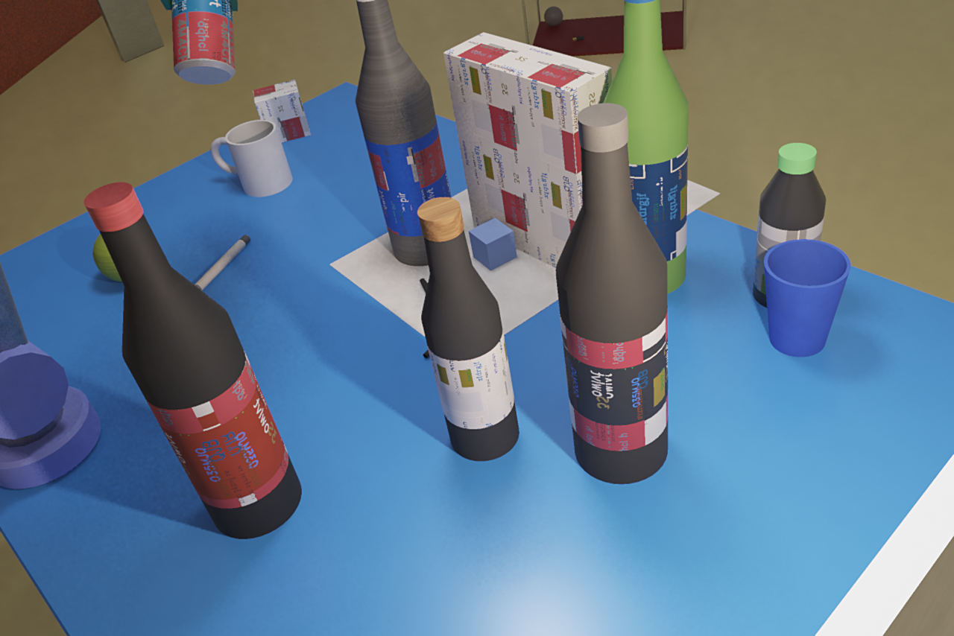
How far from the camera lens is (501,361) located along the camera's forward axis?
66.5cm

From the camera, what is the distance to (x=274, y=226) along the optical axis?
1.054m

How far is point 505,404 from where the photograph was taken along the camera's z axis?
691 millimetres

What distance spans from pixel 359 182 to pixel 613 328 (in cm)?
61.1

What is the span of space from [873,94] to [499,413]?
2109 millimetres

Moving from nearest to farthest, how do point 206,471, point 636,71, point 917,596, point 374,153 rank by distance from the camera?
point 917,596, point 206,471, point 636,71, point 374,153

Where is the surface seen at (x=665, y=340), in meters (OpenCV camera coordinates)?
(0.133, 0.016, 0.609)

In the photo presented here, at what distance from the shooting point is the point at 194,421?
60.4 cm

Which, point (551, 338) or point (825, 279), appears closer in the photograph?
point (825, 279)

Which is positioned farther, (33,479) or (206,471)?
(33,479)

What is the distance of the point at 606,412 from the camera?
62.9cm

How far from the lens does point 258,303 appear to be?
935mm

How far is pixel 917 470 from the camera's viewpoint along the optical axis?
25.55 inches

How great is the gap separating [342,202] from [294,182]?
0.099 m

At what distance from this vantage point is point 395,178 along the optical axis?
2.867 feet

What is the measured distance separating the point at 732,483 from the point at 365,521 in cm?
28.9

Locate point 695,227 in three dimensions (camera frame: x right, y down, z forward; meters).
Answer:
(0.235, -0.098, 0.927)

